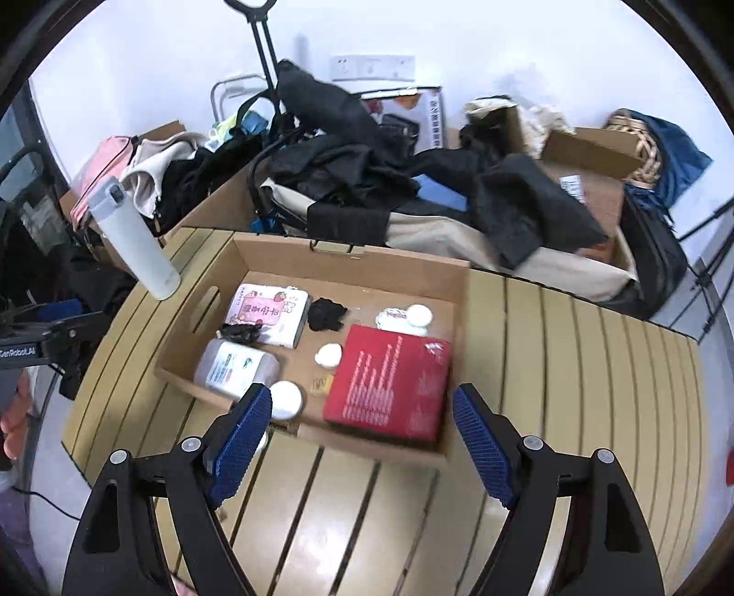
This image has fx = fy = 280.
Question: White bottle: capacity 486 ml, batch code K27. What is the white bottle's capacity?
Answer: 486 ml

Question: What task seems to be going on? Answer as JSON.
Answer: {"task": "picking up or sorting items in a container on a table"}

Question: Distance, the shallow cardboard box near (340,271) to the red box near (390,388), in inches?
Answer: 6.6

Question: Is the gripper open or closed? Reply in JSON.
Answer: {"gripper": "open"}

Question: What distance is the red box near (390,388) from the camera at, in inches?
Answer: 10.0

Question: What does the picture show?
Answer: An open gripper is over a slatted table holding a cardboard box of assorted items and a white bottle, with clutter piled behind it.

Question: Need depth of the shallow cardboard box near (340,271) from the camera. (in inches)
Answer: 14.0

